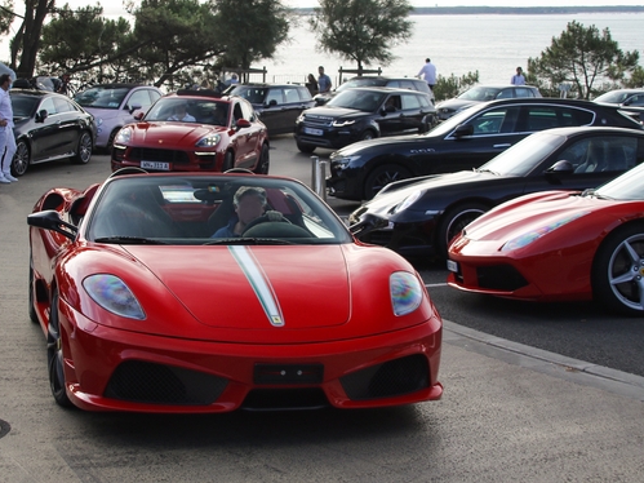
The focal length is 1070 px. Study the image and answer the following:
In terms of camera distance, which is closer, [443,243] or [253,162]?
[443,243]

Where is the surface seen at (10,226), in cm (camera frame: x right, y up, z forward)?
(-396, 19, 1358)

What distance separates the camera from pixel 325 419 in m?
5.46

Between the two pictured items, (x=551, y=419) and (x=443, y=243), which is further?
(x=443, y=243)

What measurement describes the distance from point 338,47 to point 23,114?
33804 mm

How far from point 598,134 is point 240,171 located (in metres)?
5.32

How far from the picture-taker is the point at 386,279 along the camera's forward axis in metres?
5.65

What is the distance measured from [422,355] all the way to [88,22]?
39960mm

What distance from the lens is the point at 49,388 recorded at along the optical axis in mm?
6024

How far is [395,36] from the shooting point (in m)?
52.3

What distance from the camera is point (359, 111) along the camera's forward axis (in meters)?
24.4

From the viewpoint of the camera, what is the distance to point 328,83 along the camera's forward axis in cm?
4146

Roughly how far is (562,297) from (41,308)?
154 inches

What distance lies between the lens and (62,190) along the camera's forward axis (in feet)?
27.8

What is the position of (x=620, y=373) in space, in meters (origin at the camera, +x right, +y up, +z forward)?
(1.82, -0.81, 6.54)

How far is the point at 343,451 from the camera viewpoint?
4946mm

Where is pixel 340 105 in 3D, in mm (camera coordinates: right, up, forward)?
(425, 3205, 25173)

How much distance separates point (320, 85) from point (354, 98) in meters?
16.1

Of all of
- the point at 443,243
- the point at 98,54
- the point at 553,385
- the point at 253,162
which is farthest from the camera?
the point at 98,54

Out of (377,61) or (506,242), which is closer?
(506,242)

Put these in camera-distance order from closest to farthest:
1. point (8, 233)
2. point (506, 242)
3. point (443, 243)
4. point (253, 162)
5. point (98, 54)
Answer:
point (506, 242) → point (443, 243) → point (8, 233) → point (253, 162) → point (98, 54)

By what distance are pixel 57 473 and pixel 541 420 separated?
8.09 feet

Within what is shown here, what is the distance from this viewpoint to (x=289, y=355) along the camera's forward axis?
491 cm
